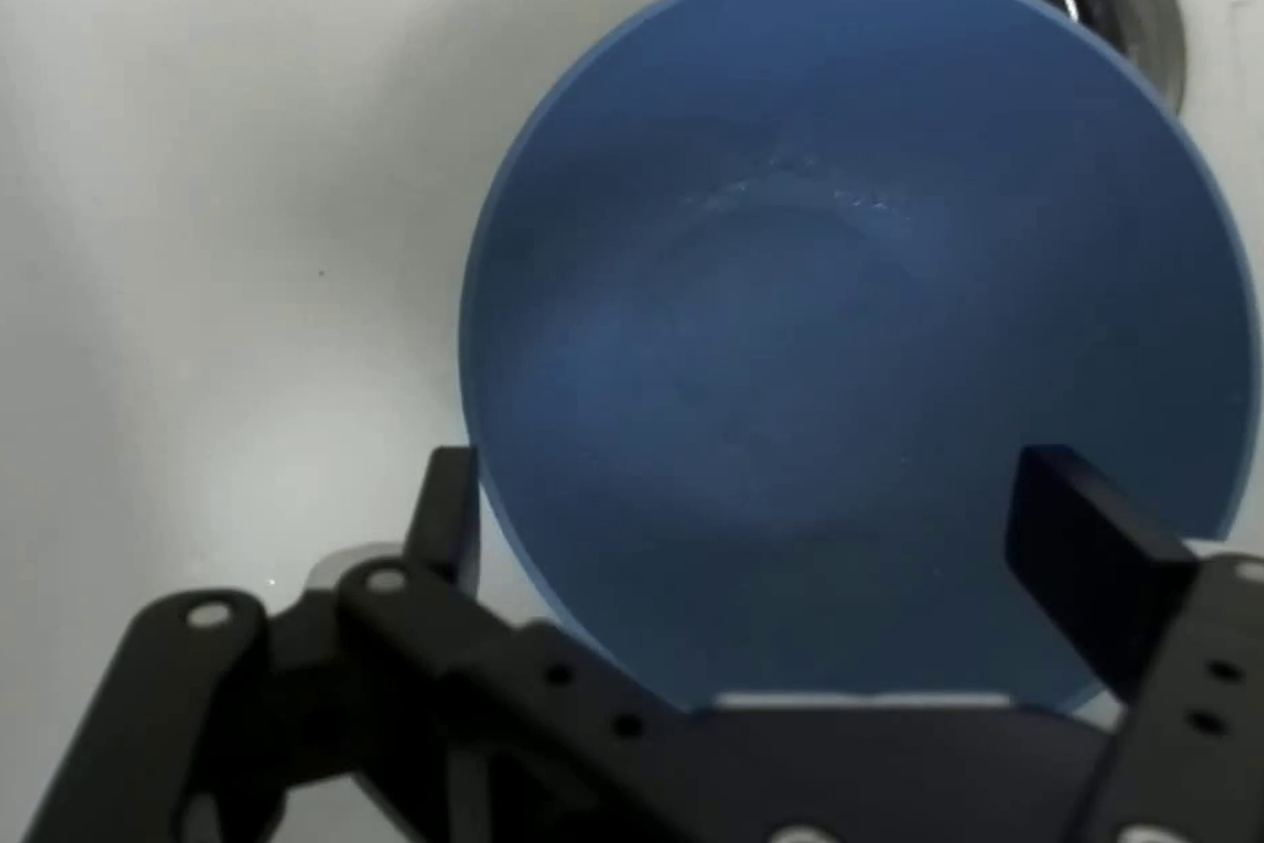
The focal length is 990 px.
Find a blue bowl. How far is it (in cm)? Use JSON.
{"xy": [858, 265], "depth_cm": 27.1}
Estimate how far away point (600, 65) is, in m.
0.21
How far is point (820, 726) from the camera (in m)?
0.09
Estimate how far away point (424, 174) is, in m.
0.27
